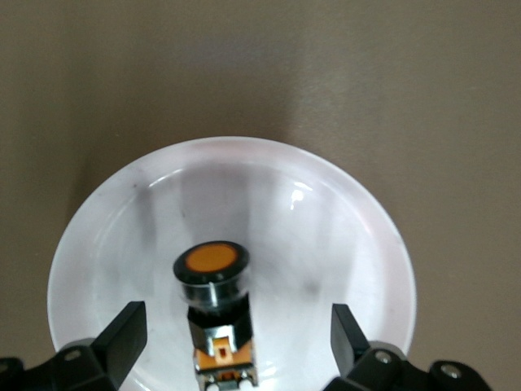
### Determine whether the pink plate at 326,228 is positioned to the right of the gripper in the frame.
yes

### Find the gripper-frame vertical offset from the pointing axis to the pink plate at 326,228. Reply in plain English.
The up/down move of the end effector in its own frame that lines it up with the pink plate at 326,228 is 1.7 inches up.

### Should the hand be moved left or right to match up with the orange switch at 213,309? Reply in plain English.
To bring the tool in line with the orange switch at 213,309, nudge it left.

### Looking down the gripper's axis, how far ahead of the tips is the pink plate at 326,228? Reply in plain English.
Depth-wise, along the approach, the pink plate at 326,228 lies in front of the fingers by 0.2 inches.

